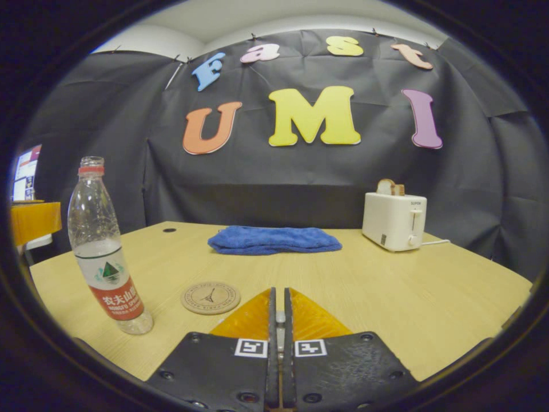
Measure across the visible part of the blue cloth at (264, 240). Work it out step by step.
True size: about 35.7 cm
Opposite edges: (209, 239), (339, 242)
Size in pixels = sqrt((339 - 209)^2 + (242 - 239)^2) = 130 px
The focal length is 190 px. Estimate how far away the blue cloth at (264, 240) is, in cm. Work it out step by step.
Depth = focal length * true size / size in pixels = 190 * 35.7 / 130 = 52.2 cm
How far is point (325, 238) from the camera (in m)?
0.53
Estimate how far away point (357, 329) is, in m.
0.18
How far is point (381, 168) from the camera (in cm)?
62.6
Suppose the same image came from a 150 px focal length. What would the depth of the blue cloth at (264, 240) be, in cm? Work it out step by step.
Depth = focal length * true size / size in pixels = 150 * 35.7 / 130 = 41.2 cm
